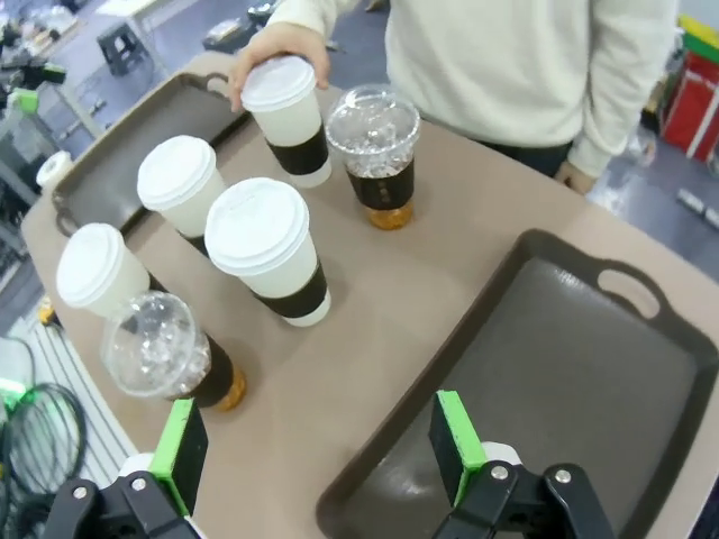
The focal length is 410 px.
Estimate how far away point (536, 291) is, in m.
0.421
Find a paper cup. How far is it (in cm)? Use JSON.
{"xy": [278, 92], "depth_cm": 39.2}
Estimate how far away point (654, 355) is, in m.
0.362
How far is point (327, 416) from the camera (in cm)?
39.7
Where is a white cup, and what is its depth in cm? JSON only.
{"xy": [258, 240], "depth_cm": 30.4}
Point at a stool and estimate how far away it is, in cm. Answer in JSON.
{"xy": [120, 47], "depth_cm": 282.8}
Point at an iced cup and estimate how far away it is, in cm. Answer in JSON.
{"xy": [373, 124], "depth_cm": 34.6}
